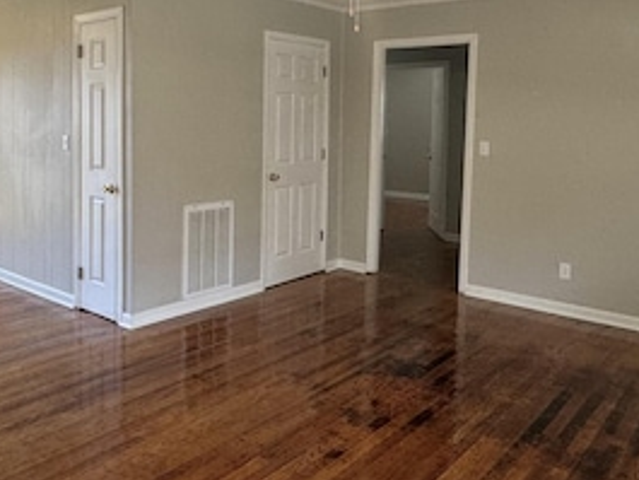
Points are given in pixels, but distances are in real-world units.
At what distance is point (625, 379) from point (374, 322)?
1.47 metres

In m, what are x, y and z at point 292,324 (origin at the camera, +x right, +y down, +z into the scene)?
(-0.24, 0.56, 4.65)

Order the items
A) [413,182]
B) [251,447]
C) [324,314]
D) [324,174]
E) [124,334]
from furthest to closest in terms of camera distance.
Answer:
[413,182] → [324,174] → [324,314] → [124,334] → [251,447]

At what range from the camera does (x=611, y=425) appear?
11.7 ft

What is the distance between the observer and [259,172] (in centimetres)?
521

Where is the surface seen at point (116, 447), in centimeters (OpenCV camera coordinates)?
(-91, 90, 282)

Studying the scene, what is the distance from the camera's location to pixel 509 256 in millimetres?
5514

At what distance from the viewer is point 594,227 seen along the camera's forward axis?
17.0 feet

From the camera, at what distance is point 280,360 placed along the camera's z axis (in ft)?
13.0

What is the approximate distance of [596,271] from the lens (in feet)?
17.1

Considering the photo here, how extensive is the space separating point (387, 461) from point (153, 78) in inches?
106

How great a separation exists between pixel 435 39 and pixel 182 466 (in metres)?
4.19

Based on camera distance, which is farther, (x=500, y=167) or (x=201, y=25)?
(x=500, y=167)

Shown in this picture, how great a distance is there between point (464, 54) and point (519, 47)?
2532mm

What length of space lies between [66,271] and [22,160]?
106cm

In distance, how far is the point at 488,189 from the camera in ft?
18.1

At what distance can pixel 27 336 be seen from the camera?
13.1 feet

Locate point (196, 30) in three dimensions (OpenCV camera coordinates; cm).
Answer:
(-90, -153, 439)

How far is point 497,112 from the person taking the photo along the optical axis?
538 cm

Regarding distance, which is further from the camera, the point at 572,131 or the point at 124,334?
the point at 572,131

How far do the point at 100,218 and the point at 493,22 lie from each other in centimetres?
343

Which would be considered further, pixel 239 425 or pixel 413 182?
pixel 413 182

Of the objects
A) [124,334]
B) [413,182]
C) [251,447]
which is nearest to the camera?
[251,447]
